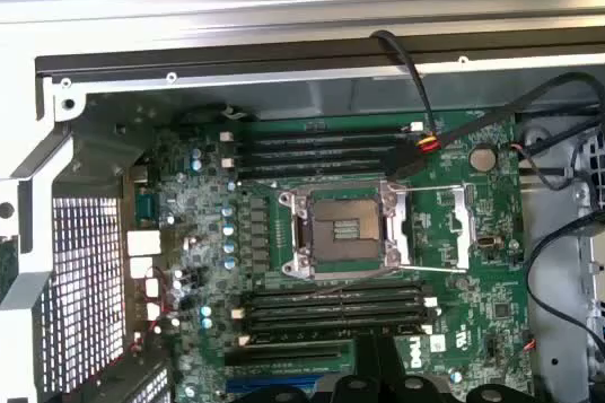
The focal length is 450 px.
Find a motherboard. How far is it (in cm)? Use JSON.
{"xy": [298, 252], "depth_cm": 35.0}
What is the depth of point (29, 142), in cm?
20.7
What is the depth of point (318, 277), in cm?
35.1
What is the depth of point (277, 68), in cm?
20.8
